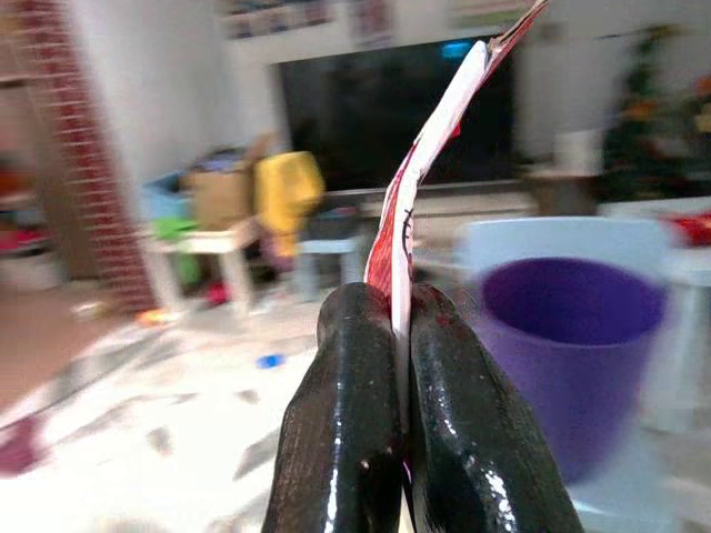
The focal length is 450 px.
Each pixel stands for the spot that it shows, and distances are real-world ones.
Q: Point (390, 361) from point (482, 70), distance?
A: 5.9 cm
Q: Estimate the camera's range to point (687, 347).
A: 102.3 cm
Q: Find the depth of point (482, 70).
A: 8.7 cm
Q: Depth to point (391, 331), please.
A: 7.4 cm
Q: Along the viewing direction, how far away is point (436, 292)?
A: 8.4 cm
